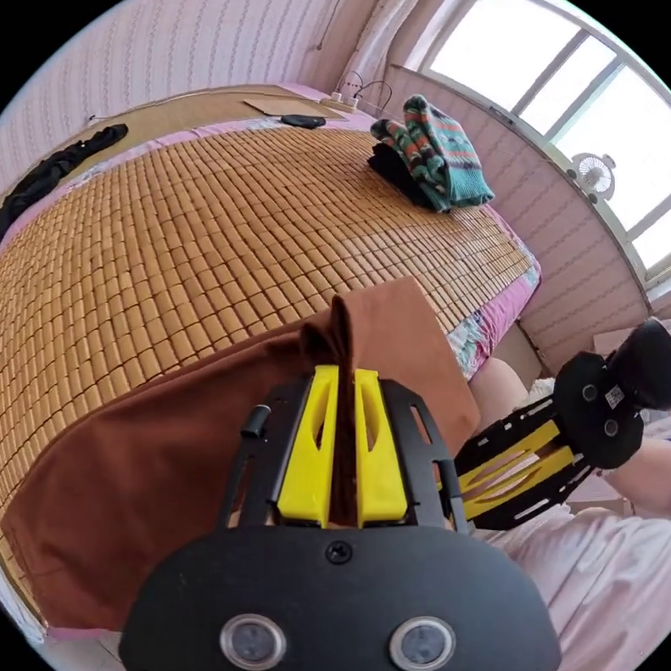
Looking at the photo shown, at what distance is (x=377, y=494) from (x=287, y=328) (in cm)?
21.6

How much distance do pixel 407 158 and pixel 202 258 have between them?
45.8 centimetres

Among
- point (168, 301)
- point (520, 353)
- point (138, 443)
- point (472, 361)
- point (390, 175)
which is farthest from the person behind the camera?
point (520, 353)

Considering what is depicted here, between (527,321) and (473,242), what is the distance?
97.9cm

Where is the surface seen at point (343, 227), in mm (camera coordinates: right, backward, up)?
(11, -376, 178)

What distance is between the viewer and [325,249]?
339 mm

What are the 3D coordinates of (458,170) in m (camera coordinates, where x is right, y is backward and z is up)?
(0.275, -0.439, 0.393)

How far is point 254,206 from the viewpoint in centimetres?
35.2

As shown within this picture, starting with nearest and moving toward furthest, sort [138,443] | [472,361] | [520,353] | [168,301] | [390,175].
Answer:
[138,443]
[168,301]
[472,361]
[390,175]
[520,353]

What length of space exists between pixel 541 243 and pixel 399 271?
1.110 m

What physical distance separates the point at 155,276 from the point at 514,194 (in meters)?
1.425

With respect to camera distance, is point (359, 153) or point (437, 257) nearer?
point (437, 257)

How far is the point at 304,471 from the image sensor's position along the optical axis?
2.61 inches

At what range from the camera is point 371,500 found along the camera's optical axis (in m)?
0.057

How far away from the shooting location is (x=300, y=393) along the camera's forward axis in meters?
0.098

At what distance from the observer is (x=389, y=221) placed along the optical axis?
421 millimetres

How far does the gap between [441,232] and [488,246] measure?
0.571 ft

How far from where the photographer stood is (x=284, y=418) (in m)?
0.085

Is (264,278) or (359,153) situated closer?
(264,278)

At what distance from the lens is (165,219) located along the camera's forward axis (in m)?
0.299

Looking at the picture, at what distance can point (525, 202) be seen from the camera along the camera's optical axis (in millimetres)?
850

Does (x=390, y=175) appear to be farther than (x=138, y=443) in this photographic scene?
Yes

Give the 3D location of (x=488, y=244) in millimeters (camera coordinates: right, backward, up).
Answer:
(393, -529, 249)
